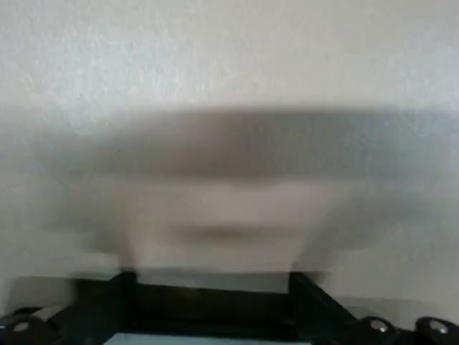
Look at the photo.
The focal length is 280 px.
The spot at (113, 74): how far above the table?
Its height is 0.0 in.
